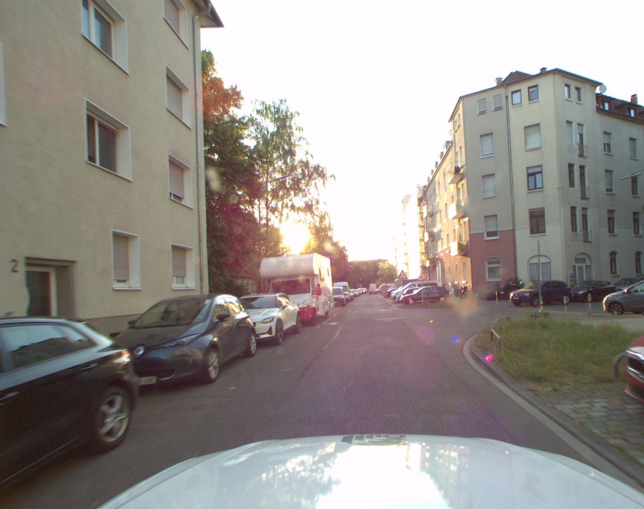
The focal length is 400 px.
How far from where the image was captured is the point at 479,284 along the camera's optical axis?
32499 mm

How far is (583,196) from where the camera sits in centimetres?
2997

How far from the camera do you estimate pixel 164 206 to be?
46.9 feet

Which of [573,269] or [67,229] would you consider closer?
[67,229]

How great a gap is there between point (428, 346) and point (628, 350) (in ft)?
19.3

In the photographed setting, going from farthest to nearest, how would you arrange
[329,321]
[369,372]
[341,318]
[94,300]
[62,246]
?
[341,318]
[329,321]
[94,300]
[62,246]
[369,372]

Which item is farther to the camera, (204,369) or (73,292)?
(73,292)

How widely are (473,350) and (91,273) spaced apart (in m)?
9.36

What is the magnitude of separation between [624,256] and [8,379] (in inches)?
1585

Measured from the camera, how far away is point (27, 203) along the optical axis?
29.2 ft

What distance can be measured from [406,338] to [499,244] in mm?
23974

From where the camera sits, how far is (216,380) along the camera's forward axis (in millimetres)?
7052

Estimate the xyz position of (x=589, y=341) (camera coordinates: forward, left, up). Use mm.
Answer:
(7597, -5655, -1782)

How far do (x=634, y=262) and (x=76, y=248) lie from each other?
39.9 m

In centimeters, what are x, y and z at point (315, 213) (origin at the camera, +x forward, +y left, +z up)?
(3201, 33, 317)

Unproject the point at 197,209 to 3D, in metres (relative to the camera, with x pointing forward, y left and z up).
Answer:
(16.79, 4.87, 1.73)

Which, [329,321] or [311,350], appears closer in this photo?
[311,350]

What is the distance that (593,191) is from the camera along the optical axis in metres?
30.5

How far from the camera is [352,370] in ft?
23.6

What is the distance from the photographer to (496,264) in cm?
3676

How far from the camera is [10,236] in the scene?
27.6 ft

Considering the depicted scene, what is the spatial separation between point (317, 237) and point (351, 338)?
20059mm

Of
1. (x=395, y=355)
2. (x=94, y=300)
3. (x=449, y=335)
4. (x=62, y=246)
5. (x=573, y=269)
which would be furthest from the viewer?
(x=573, y=269)
